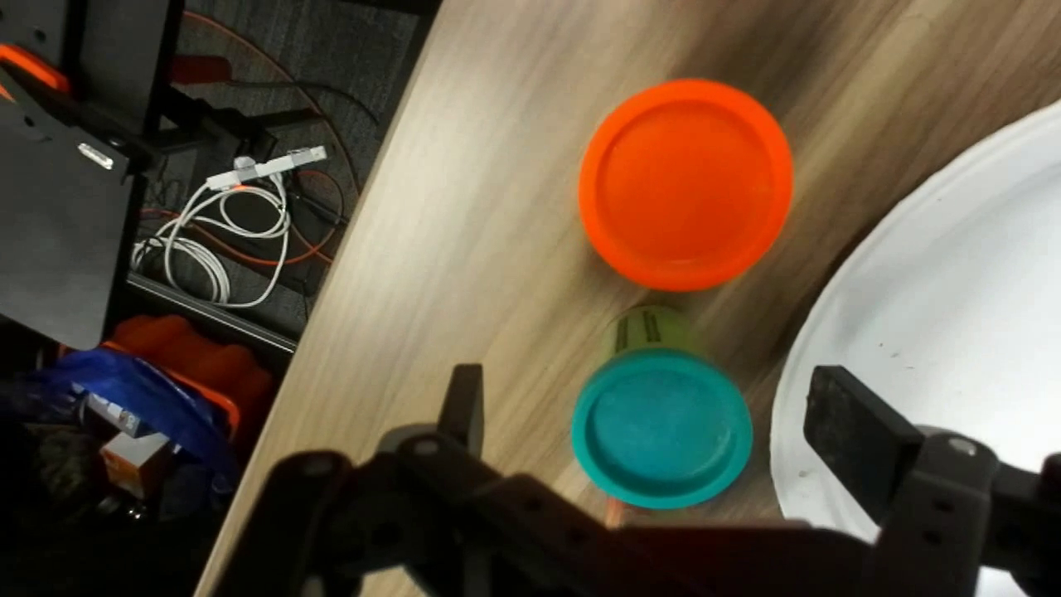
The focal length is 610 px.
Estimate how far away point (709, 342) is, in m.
0.219
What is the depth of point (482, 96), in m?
0.198
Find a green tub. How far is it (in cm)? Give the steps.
Location: (662, 427)
Opposite edges: (583, 466), (717, 369)
Size in pixels = √((717 - 583)² + (466 - 369)²) = 165 px
Actual size ≈ 4.9 cm
Distance from the camera = focal length × actual size / size in pixels = 610 × 4.9 / 165 = 18.1 cm
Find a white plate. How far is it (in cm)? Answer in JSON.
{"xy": [953, 332], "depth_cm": 20.4}
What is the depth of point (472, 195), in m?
0.210
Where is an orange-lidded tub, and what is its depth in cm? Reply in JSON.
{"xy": [686, 187], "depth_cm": 14.9}
